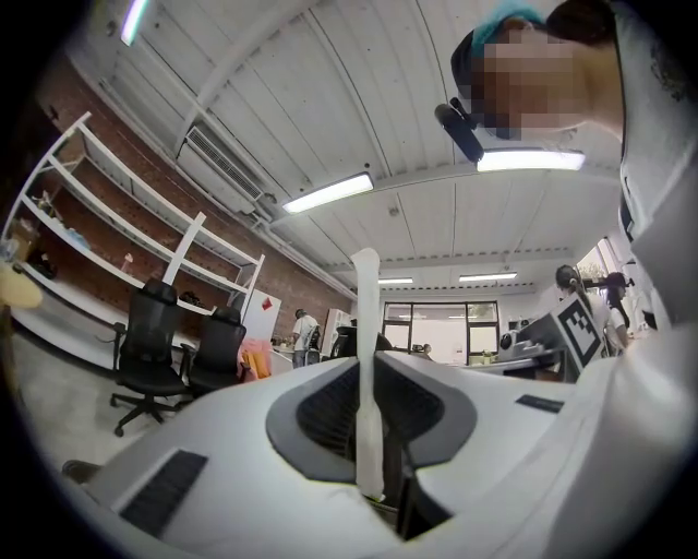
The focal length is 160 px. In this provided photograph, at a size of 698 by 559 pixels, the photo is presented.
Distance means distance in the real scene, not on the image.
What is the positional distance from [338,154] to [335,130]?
0.250m

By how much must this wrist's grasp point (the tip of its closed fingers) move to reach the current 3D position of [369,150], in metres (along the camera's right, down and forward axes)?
(0.099, -1.232, 1.229)

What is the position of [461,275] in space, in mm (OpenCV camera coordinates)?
(1867, 31, 2658)

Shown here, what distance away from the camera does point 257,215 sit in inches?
81.27

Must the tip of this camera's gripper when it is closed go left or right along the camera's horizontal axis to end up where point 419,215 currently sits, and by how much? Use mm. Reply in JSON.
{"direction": "right", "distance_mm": 795}

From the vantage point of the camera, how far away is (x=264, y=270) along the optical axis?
2.486 meters

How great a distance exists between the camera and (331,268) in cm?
369.0

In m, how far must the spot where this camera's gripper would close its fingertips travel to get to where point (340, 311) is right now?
3.706

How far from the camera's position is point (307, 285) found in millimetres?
3352

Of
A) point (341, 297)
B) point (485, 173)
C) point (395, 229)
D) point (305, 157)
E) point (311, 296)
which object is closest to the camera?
point (485, 173)

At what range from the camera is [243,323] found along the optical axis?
1.663 metres

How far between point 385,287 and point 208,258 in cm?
394.3

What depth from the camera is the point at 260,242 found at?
2431 mm

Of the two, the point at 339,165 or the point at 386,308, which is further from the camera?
the point at 386,308

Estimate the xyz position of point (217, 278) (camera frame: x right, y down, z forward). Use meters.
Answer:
(-1.499, 0.053, 1.439)

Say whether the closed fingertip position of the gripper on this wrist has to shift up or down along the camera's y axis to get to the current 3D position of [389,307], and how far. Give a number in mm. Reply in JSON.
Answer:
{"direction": "down", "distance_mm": 893}

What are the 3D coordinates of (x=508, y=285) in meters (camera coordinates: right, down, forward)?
(3.749, 0.288, 3.216)

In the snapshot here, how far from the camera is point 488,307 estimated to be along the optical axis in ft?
11.218

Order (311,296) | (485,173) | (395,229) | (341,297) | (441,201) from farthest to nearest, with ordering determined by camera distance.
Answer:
(341,297) → (311,296) → (395,229) → (441,201) → (485,173)

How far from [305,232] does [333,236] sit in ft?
1.585

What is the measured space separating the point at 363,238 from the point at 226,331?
7.439 feet

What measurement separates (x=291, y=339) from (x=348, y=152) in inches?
114.26

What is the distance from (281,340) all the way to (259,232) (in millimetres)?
1817

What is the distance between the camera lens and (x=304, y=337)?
230.1 centimetres

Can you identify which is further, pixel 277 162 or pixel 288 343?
pixel 288 343

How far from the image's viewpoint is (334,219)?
2.345 m

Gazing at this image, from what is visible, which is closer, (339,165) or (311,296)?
(339,165)
